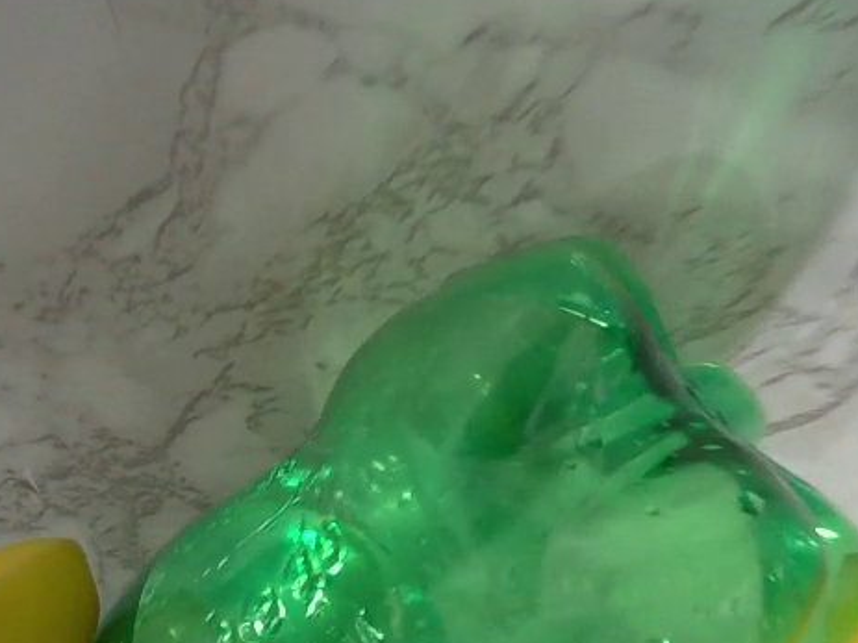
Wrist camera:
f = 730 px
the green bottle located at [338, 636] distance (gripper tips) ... 2.2 cm
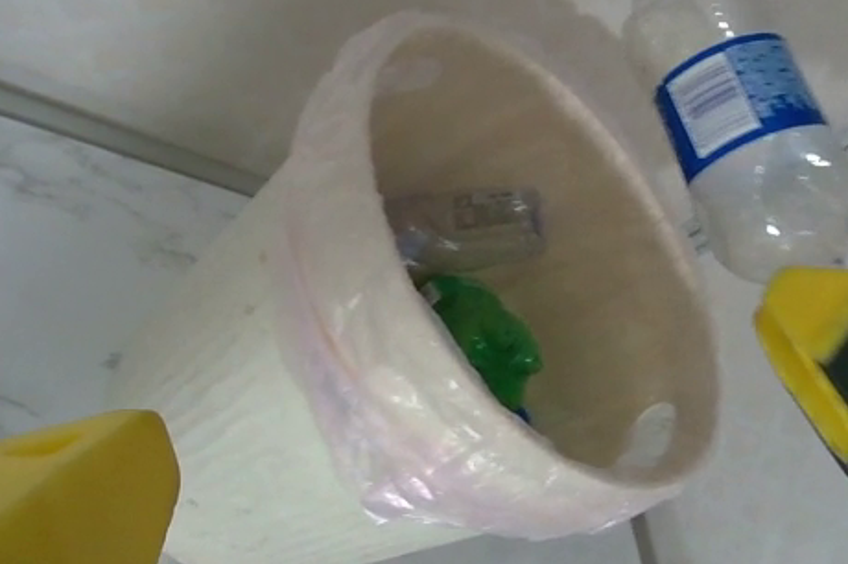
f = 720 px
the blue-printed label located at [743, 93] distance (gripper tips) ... 20.1 cm
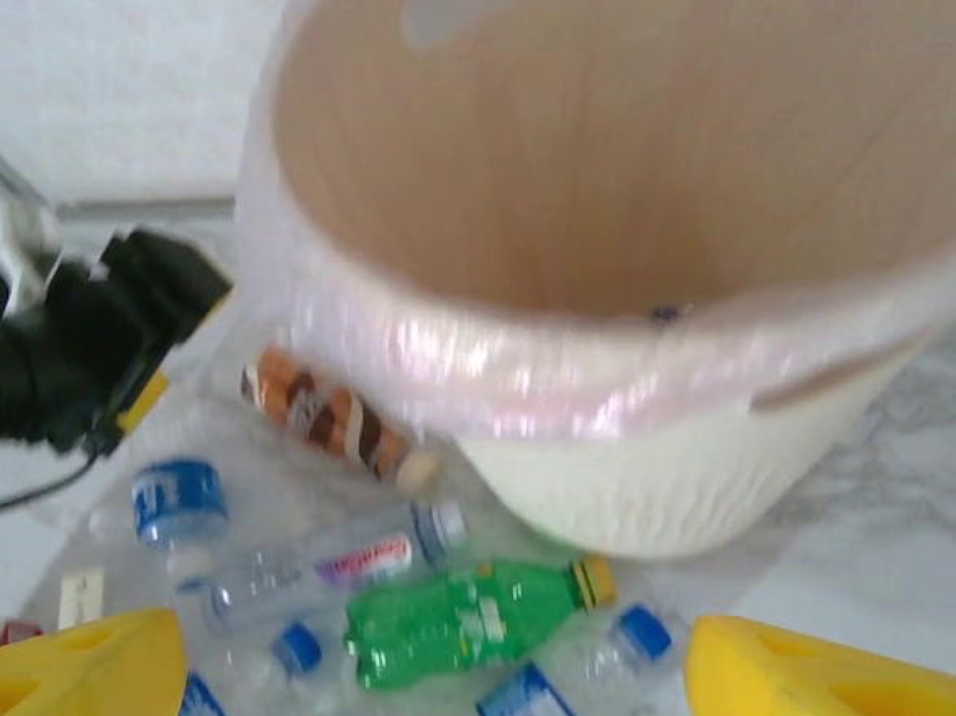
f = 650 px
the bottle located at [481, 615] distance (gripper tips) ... 28.7 cm
